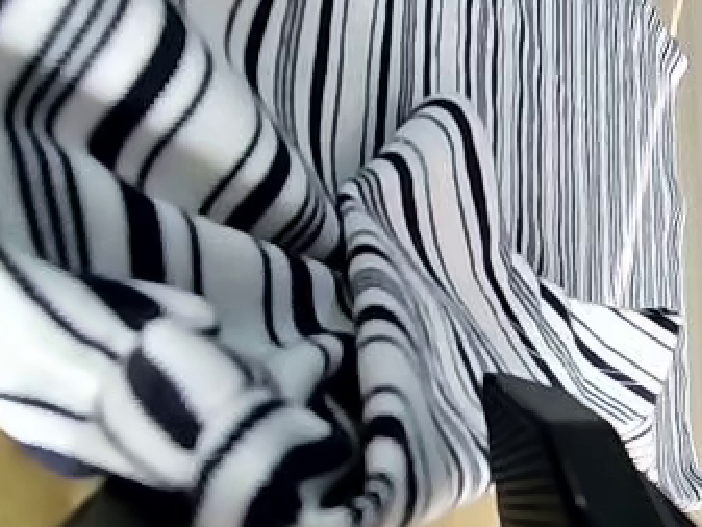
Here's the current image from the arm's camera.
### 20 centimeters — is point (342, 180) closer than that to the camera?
Yes

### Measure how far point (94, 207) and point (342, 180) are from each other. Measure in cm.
I get 5.9 centimeters.

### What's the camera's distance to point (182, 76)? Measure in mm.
Depth: 102 millimeters.

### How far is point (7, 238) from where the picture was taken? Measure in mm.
Roughly 76 millimeters from the viewpoint.

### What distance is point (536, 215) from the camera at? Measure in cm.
The camera is 22.5 centimeters from point (536, 215).

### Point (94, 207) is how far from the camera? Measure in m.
Estimated at 0.086 meters.

